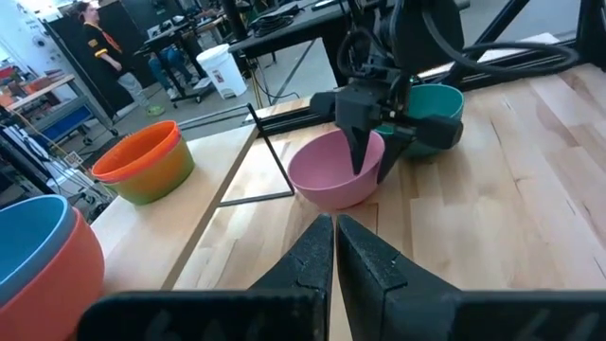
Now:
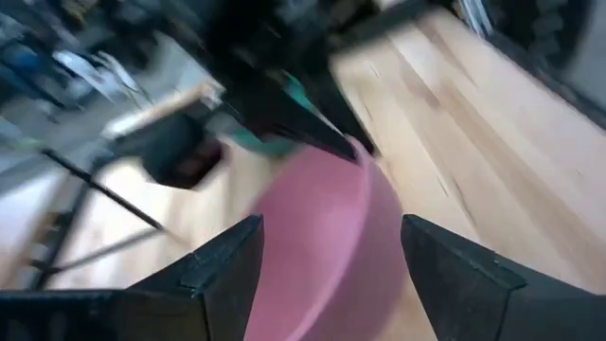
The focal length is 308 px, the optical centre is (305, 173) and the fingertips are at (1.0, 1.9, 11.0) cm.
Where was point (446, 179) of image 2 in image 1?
[575, 202]
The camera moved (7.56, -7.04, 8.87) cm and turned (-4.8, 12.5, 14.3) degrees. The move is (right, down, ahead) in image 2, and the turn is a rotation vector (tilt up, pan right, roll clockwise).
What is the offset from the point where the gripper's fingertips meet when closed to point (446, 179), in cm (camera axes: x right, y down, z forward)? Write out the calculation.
In image 1: (575, 202)
Lens distortion: small
Corrected for the turn = (575, 202) rotated by (4.8, -12.5, -14.3) degrees = (471, 123)
Shift in y = 123 − 179 = -56 px
Pixels from centre = 123 − 173 = -50 px
Depth = (focal length × move down − pixels from centre × move ahead) ÷ shift = (308 × (-7.04) − (-50) × 8.87) ÷ (-56) = (-2168.32 − (-443.5)) ÷ (-56) = -1724.82 ÷ (-56) = 30.8 cm
Right of the camera = (x − centre x) × depth ÷ focal length = (446 − 305) × 30.8 ÷ 308 = 14.1 cm
Down from the camera = (y − centre y) × depth ÷ focal length = (179 − 173) × 30.8 ÷ 308 = 0.6 cm
Offset = (right, down, depth) − fingertips = (14.1, 0.6, 30.8) − (1.0, 1.9, 11.0) = (13.1, -1.3, 19.8) cm
Between the fingers? no
